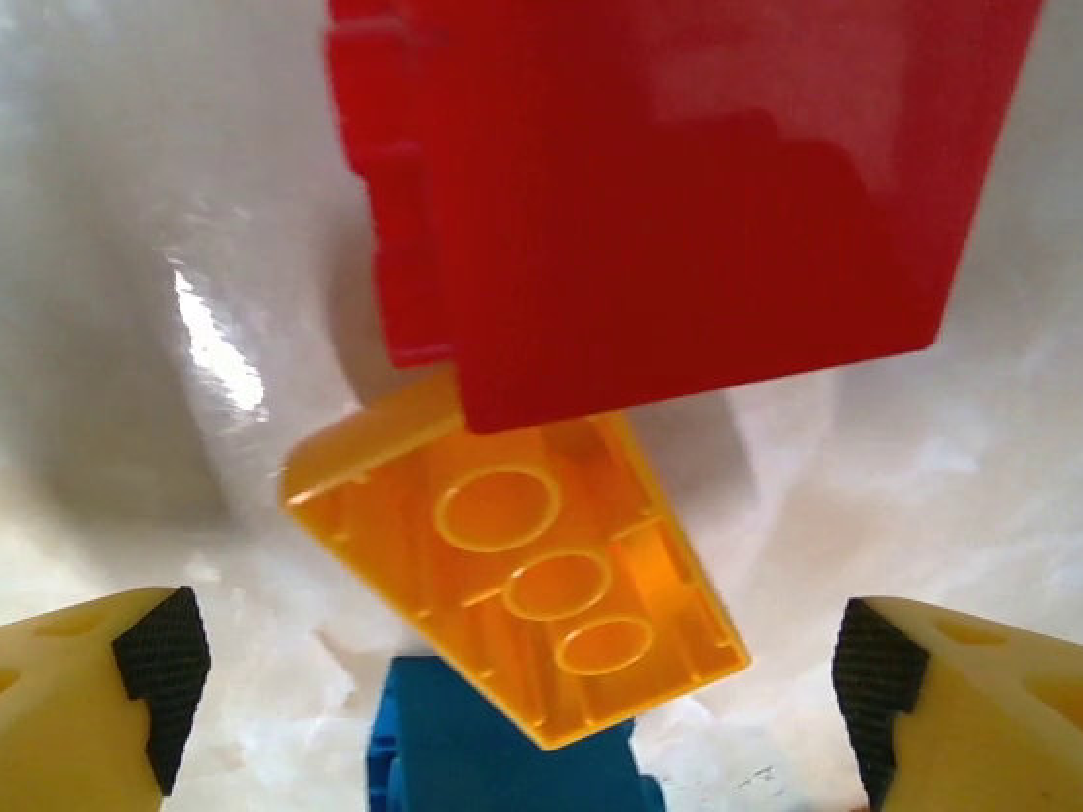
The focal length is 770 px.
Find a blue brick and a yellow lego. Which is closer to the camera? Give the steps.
Blue brick: at (441, 752), depth ≈ 11.7 cm
Yellow lego: at (529, 547), depth ≈ 8.3 cm
Compare the depths: 8.3 < 11.7
Closer: yellow lego
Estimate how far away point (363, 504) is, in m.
0.075
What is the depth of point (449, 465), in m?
0.074
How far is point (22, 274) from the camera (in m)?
0.075
